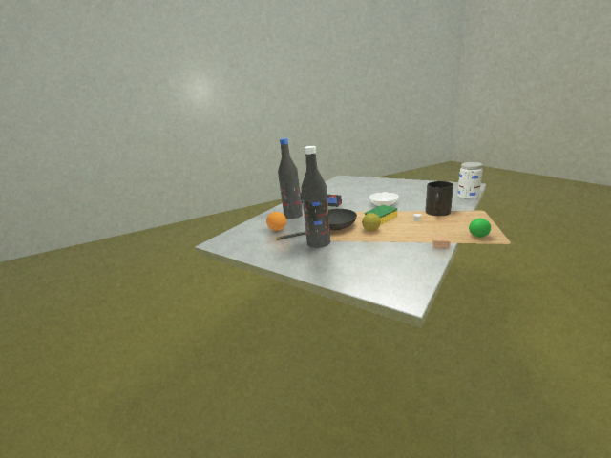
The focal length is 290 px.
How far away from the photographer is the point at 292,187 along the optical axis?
1116mm

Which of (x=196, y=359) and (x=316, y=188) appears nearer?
(x=316, y=188)

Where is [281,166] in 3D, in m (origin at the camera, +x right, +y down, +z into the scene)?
(-0.091, -0.233, 1.099)

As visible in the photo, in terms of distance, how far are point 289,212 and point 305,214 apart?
0.271 metres

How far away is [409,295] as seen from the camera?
659 millimetres

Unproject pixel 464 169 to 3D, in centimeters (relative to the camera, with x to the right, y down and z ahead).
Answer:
(61.2, -23.0, 113.4)

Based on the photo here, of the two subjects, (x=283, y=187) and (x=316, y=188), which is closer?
(x=316, y=188)

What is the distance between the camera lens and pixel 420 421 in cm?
108.6

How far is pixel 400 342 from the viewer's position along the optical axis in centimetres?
143.8

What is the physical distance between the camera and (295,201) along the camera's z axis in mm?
1141

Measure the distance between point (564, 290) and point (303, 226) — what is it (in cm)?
161.6

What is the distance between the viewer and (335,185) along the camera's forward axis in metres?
1.542

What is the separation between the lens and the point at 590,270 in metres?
1.799

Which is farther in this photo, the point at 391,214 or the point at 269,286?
the point at 269,286

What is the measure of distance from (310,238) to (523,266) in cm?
172.8

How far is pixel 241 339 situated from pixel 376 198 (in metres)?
1.013

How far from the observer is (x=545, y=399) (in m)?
1.113
